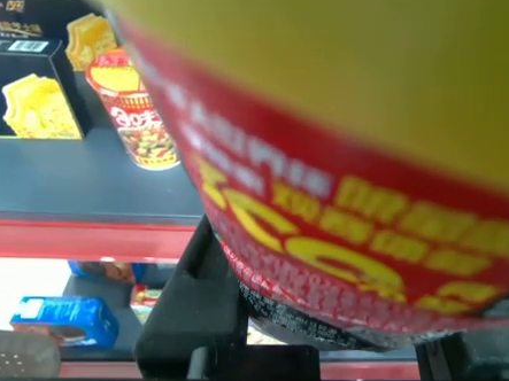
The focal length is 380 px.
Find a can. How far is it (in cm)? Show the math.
Pixel: (112, 76)
Opposite edges: (100, 55), (162, 169)
Apparent size = √((162 - 100)² + (169 - 55)²) = 130 px
Physical size ≈ 12.0 cm
Distance from the camera = focal length × physical size / apparent size = 380 × 12.0 / 130 = 35.1 cm
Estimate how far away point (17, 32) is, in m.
0.46
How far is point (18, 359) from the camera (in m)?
0.31
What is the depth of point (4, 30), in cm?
45.5
